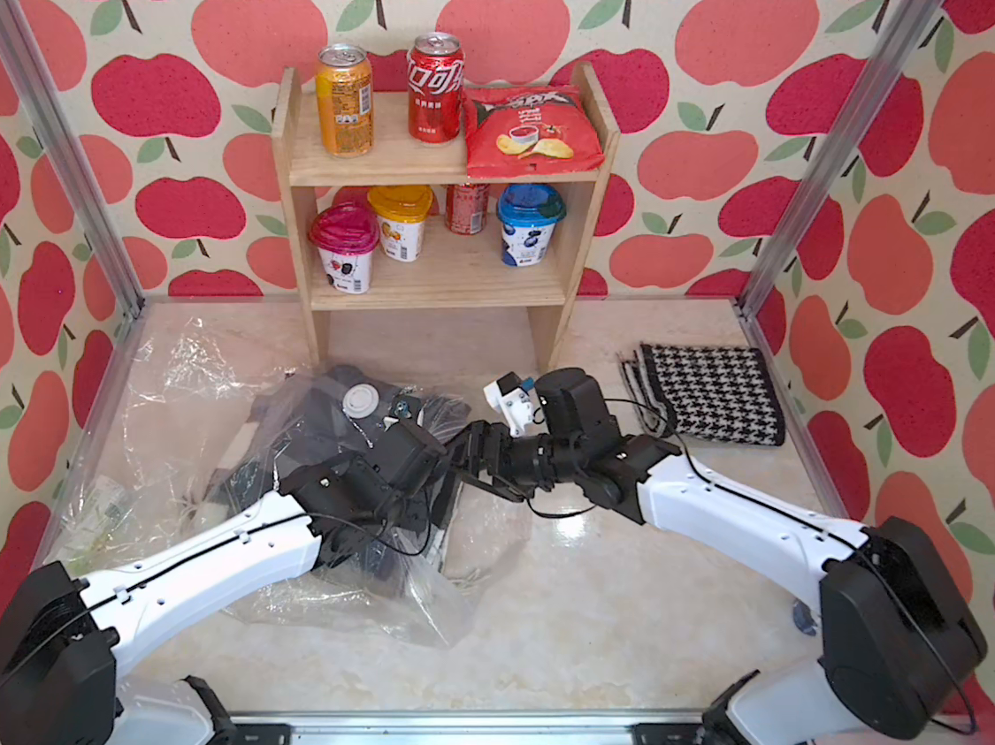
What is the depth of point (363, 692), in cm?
80.4
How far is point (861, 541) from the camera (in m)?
0.47
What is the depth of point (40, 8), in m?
0.86
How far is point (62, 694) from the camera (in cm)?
40.5
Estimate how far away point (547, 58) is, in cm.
93.7
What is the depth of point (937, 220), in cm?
82.9
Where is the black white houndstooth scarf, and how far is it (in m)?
(730, 392), 1.042 m
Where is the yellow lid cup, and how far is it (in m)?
(401, 211), 0.920 m
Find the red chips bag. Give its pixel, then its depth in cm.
(511, 131), 76.3 cm
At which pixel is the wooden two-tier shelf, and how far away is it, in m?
(464, 269), 0.986 m
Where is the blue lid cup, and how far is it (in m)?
(530, 214), 0.910 m
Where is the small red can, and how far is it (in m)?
(466, 207), 0.982 m
